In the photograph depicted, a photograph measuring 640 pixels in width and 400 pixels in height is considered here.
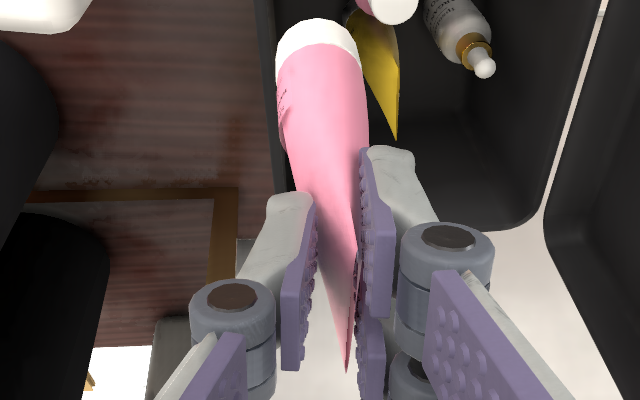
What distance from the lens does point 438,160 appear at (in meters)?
0.394

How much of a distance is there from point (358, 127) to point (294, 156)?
0.020 m

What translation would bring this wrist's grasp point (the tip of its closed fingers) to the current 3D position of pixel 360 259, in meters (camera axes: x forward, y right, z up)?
(-0.009, 0.005, 0.000)

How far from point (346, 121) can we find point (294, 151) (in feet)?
0.061

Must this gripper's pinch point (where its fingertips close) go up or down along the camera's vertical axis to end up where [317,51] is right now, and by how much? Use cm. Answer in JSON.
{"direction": "up", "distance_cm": 6.3}

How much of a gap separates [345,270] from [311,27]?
113 millimetres

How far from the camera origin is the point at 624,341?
0.274 meters

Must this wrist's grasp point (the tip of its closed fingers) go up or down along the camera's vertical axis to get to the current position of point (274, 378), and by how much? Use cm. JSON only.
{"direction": "down", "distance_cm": 1.9}

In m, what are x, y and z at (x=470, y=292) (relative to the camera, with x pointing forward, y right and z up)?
(0.076, 0.021, -0.013)

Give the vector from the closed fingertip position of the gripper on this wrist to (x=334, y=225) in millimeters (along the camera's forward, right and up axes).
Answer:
(-8, -1, 8)

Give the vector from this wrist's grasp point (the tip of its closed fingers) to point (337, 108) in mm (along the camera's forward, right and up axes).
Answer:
(22, 1, 39)

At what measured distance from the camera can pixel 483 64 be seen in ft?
1.009

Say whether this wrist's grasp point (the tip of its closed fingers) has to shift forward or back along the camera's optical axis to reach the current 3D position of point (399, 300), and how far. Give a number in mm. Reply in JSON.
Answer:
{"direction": "back", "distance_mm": 38}

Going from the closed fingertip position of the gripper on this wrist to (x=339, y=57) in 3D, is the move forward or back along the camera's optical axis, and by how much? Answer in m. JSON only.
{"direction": "forward", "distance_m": 0.053}

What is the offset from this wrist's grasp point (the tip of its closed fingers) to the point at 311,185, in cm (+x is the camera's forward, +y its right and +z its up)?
(0.9, -0.6, 1.7)

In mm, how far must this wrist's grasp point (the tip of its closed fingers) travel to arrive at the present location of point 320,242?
7

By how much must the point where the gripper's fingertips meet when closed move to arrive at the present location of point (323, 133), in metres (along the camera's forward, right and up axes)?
(0.013, -0.003, 0.031)

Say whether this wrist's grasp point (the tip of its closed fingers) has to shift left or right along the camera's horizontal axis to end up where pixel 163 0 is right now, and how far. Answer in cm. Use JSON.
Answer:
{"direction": "left", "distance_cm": 11.1}

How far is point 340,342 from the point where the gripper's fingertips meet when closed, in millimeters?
22

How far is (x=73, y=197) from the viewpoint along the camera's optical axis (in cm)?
46.2
